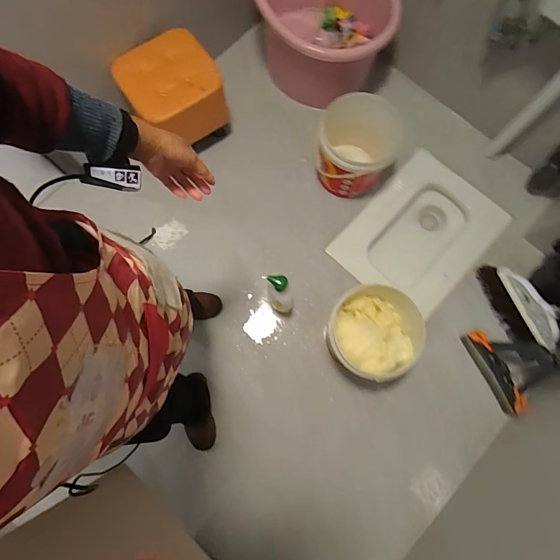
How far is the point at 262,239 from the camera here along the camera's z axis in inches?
51.04

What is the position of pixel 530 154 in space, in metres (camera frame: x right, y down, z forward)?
(0.873, -0.437, 1.254)

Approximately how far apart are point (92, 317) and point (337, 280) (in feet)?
3.418

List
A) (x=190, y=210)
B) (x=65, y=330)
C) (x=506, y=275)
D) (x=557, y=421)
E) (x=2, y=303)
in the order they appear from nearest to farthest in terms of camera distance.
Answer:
(x=2, y=303)
(x=65, y=330)
(x=557, y=421)
(x=506, y=275)
(x=190, y=210)

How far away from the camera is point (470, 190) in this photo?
52.10 inches

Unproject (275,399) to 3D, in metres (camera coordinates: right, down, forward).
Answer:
(-0.016, 0.408, 1.198)

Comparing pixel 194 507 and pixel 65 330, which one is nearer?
pixel 65 330

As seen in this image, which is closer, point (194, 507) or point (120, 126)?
point (120, 126)

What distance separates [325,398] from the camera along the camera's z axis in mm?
1182

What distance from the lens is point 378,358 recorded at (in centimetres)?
98.6

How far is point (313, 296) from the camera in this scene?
124.9cm

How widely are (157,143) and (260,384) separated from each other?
35.99 inches

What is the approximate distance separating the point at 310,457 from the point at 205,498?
0.348 meters

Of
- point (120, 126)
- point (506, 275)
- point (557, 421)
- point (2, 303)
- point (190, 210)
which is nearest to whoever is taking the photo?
point (2, 303)

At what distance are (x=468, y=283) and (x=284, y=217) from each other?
69.8 centimetres

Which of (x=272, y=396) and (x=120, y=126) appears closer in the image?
(x=120, y=126)

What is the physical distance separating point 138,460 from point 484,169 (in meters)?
1.627

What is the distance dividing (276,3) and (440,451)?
5.419 ft

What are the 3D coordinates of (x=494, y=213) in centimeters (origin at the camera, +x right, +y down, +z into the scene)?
(76.6, -23.6, 127.7)

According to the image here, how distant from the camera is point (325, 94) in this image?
1.350 metres

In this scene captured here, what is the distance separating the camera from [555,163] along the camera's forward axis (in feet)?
3.924

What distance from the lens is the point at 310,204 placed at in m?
1.347

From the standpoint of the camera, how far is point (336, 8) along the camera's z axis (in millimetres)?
1343
